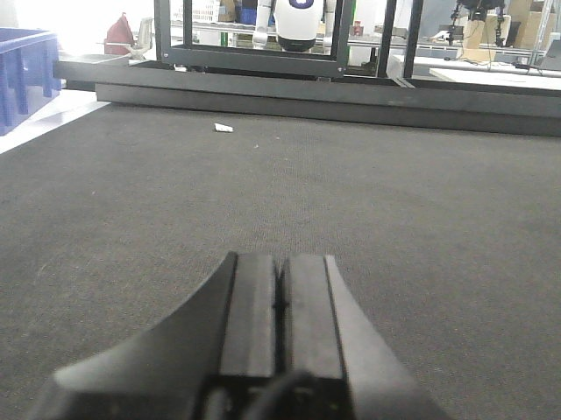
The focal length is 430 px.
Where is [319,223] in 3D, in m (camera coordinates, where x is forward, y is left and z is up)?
(0.473, -0.054, -0.036)

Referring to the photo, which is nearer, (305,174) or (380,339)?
(380,339)

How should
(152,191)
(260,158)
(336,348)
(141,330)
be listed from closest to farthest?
(336,348)
(141,330)
(152,191)
(260,158)

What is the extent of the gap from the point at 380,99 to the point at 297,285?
2.795 feet

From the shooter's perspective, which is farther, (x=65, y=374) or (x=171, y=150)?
(x=171, y=150)

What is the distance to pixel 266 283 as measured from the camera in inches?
3.93

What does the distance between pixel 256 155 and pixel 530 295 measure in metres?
0.417

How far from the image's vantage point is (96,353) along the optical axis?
28.6cm

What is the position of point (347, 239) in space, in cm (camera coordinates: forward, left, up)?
(44.5, -7.9, -5.0)

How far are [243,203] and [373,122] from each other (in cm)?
49.9

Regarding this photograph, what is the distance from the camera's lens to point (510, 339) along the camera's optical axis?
12.56 inches

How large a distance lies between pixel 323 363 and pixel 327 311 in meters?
0.016

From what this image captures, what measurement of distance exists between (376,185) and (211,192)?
224mm

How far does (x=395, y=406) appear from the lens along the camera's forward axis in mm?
67

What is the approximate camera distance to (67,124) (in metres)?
0.777

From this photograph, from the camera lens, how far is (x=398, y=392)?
7.0 cm

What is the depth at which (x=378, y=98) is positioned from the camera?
0.896 m

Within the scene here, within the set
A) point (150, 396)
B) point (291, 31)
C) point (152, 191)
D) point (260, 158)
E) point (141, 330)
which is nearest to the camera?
point (150, 396)

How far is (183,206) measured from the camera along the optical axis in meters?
0.492

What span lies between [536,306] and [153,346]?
0.378 meters

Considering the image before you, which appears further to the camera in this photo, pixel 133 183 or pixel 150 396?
pixel 133 183

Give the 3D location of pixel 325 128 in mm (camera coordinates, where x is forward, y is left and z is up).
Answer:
(857, -109, 124)

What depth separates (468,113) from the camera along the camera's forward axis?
89.5cm
